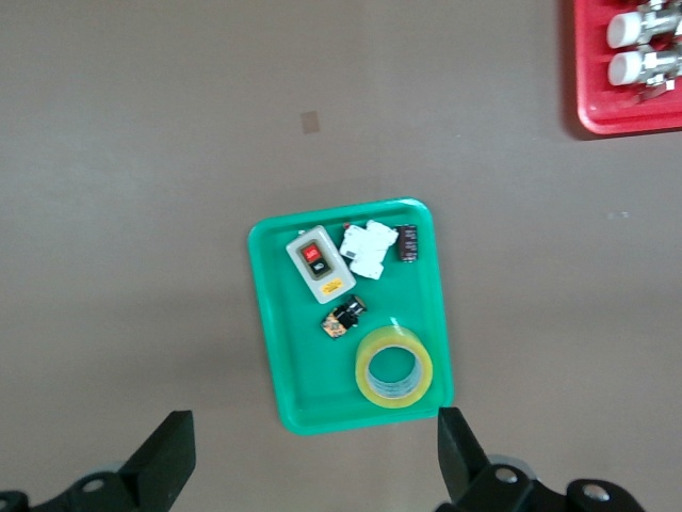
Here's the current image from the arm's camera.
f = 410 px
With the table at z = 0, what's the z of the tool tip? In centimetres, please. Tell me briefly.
I'd estimate 45.5 centimetres.
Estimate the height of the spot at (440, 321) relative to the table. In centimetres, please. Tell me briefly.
Its height is 1.6 centimetres.
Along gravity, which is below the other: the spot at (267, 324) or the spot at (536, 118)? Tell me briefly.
The spot at (536, 118) is lower.
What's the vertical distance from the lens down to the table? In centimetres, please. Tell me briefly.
The camera is at 60.9 centimetres.
